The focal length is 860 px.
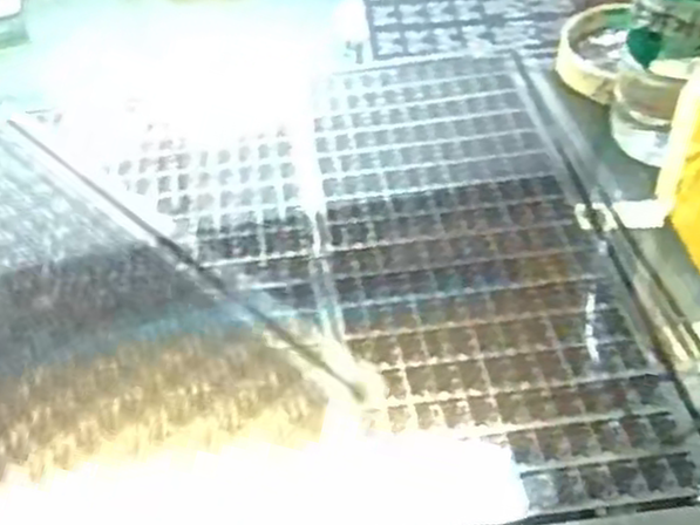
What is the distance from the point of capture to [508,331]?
0.434 meters

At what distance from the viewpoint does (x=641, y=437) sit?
1.276 feet

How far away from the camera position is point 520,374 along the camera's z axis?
41.5cm

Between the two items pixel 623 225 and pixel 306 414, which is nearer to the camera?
pixel 306 414

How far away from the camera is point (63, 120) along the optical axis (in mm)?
580

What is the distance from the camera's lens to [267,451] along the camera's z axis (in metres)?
0.389

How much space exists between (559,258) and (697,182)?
3.04 inches

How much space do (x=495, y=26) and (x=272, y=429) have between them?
372 mm

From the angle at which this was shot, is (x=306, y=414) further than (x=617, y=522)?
Yes

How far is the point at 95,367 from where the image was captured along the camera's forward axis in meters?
0.422

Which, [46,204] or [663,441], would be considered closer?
[663,441]

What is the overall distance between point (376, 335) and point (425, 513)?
96mm

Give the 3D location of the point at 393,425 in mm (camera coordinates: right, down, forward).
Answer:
(19, 74, 397)

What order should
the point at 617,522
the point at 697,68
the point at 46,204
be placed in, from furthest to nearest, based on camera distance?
the point at 46,204, the point at 697,68, the point at 617,522

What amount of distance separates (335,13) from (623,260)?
319mm

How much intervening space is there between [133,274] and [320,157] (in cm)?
14.1

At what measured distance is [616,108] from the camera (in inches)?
21.03

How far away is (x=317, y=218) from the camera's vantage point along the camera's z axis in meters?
0.494

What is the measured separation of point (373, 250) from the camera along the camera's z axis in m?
0.475

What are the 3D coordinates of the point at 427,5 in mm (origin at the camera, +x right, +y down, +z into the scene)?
(58, -197, 654)

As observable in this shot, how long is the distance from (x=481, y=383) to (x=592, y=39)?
30.7cm

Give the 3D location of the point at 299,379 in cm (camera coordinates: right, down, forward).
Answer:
(-2.5, 5.5, 41.5)

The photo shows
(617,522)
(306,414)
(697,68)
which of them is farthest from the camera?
(697,68)
